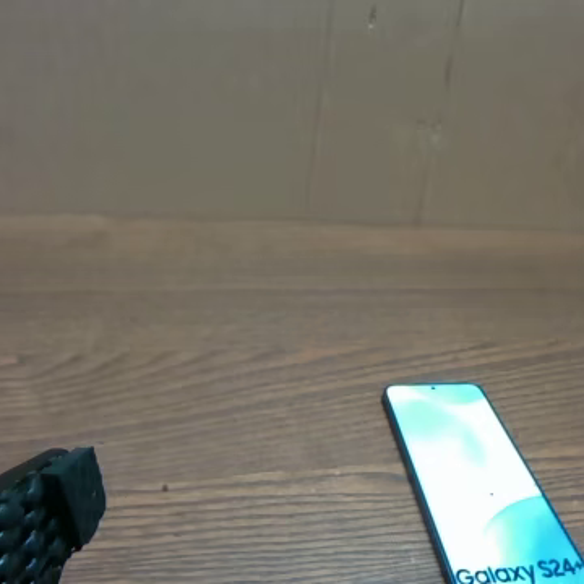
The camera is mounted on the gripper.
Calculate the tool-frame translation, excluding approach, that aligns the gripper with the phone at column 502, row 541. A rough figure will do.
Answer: right 0.09 m and down 0.17 m
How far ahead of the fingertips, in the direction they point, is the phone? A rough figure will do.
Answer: around 0.12 m
